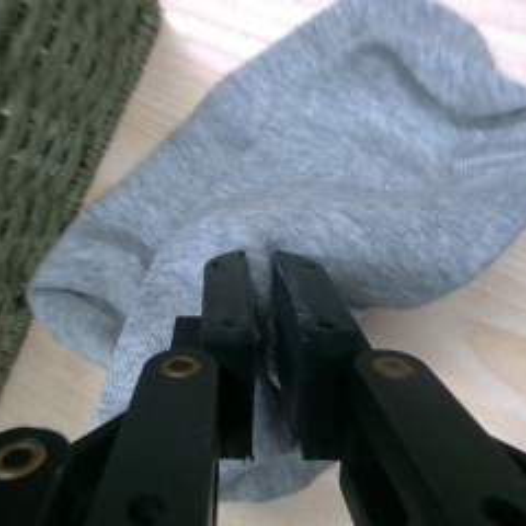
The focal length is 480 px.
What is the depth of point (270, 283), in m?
0.119
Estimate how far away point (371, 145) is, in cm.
13.4
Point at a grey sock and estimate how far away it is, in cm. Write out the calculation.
Pixel: (369, 165)
Edges: (83, 354), (502, 75)
Size in the image = √((502 - 83)² + (354 - 75)²) = 503 px
Actual size ≈ 14.5 cm
Distance from the camera = focal length · actual size / size in the image = 480 · 14.5 / 503 = 13.8 cm
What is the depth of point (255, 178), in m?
0.148
